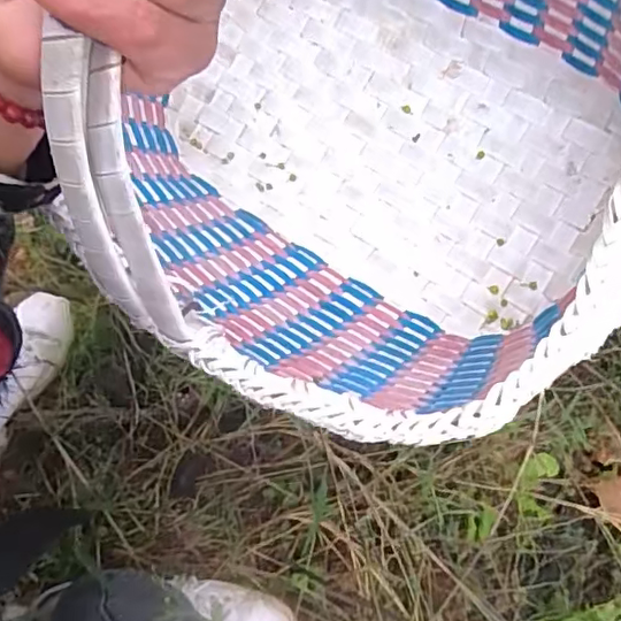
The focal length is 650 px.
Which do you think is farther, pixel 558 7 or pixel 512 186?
pixel 512 186

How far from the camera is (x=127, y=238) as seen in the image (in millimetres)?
228

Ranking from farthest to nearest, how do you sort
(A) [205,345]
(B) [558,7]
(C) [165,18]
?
1. (B) [558,7]
2. (A) [205,345]
3. (C) [165,18]

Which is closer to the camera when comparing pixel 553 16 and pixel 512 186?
pixel 553 16

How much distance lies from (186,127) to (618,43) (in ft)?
0.92

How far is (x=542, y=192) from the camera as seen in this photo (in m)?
0.38

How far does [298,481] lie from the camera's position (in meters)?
0.67

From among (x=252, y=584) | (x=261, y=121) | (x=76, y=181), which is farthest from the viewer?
(x=252, y=584)

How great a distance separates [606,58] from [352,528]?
18.66 inches

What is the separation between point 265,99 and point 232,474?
0.39 m

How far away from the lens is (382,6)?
1.360 ft

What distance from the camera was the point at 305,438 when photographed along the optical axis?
67.3cm

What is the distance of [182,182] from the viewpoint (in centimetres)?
41.8

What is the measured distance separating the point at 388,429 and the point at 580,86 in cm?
24.7

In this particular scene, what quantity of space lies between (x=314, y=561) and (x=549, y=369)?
480mm

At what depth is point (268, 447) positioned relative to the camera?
676 millimetres

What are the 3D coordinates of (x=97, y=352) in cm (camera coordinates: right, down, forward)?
(-23.4, 4.5, 72.8)

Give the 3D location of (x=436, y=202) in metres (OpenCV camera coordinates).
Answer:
(0.080, -0.068, 0.402)

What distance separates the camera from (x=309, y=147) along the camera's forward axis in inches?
17.06

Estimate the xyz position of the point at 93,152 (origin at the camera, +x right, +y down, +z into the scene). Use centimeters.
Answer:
(-6.8, -5.0, 20.6)

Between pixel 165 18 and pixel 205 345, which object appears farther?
pixel 205 345

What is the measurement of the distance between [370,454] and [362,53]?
419 mm

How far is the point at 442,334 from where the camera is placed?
36.6 centimetres
